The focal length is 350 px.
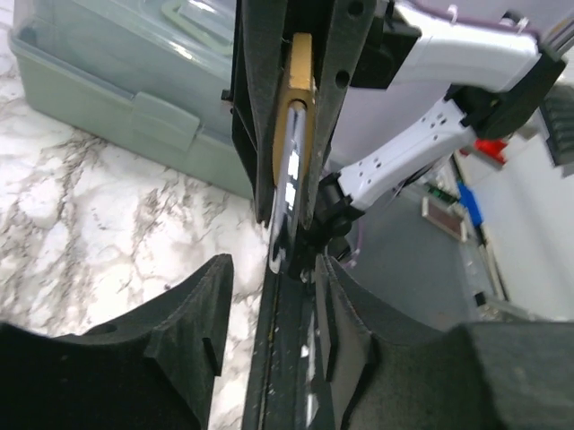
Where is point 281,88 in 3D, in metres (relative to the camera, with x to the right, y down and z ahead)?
(-0.004, -0.065, 0.174)

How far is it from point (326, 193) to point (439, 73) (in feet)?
0.838

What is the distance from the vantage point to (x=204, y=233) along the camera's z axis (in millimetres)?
566

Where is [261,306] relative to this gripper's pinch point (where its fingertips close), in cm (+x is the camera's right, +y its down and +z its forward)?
(-3.7, 11.6, 39.5)

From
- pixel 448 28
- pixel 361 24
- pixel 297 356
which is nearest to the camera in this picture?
pixel 361 24

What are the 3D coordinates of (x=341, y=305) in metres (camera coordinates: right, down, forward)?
(0.013, 0.022, 0.090)

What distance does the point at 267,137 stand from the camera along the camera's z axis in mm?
182

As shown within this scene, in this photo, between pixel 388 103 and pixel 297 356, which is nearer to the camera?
pixel 297 356

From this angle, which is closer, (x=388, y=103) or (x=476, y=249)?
(x=388, y=103)

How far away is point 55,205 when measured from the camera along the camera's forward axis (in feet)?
1.546

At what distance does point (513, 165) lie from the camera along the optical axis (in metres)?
2.680

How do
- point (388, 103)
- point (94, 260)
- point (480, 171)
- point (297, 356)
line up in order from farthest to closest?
point (480, 171) → point (388, 103) → point (297, 356) → point (94, 260)

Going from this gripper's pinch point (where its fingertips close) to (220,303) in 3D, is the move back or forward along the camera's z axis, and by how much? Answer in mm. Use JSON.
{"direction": "back", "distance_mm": 29}

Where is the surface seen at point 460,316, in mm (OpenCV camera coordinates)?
(379, 216, 776)

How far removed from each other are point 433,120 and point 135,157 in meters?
0.466

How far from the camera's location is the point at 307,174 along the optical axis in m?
0.184

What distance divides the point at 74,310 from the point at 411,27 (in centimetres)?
47.0

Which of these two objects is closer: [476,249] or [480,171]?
[476,249]

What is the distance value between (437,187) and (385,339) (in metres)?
1.085

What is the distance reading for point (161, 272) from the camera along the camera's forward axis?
0.494m

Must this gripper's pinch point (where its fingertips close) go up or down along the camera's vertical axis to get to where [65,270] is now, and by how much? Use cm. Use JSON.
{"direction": "down", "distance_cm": 4.5}

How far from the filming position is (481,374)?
31mm

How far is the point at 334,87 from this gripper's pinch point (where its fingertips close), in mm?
100

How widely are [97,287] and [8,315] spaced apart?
0.091 metres

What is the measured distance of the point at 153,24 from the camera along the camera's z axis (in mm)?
446

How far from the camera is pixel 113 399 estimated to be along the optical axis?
56mm

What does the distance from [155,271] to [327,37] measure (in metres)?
0.413
